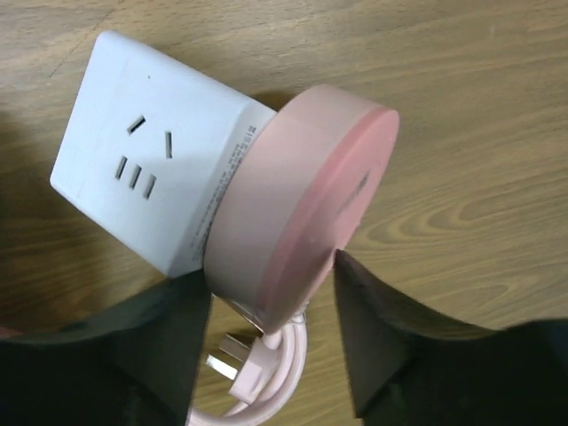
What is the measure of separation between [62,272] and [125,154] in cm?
10.9

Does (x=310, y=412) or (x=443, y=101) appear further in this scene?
(x=310, y=412)

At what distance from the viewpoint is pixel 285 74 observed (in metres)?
0.170

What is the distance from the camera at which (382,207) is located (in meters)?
0.213

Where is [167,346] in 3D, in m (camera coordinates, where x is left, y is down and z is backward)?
(0.031, 0.034, -0.092)

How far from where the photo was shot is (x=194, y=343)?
0.386ft

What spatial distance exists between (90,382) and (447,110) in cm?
20.9

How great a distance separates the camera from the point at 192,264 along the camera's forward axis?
11.3cm

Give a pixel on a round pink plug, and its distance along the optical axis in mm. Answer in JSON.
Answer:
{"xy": [302, 195], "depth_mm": 96}

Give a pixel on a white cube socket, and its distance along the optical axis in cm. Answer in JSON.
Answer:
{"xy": [151, 142], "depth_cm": 10.2}

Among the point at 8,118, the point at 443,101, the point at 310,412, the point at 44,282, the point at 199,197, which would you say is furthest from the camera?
the point at 310,412

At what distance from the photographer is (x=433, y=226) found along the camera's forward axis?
23.0 centimetres

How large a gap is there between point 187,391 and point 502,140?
22.4cm

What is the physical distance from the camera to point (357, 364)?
0.104 m

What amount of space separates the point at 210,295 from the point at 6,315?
0.121m

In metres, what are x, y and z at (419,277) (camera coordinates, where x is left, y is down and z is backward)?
(-0.093, 0.043, -0.244)

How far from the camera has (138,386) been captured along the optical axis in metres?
0.075

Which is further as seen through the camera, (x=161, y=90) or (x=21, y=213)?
(x=21, y=213)

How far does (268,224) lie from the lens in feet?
0.320
